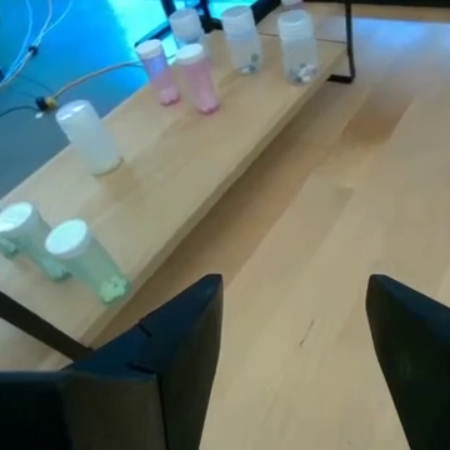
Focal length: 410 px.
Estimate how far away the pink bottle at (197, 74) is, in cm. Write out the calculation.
Actual size ≈ 6.6 cm
Endpoints: (186, 45), (213, 111)
Size in the image = sqrt((213 - 186)^2 + (111 - 45)^2) = 71 px
Depth = focal length * actual size / size in the image = 410 * 6.6 / 71 = 38.1 cm
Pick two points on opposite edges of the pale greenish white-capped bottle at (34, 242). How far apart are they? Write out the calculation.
Actual size ≈ 2.6 cm
Endpoints: (25, 254), (49, 226)
Size in the image = sqrt((49 - 25)^2 + (254 - 226)^2) = 37 px
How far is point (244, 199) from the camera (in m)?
0.38
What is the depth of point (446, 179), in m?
0.35
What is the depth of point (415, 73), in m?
0.46
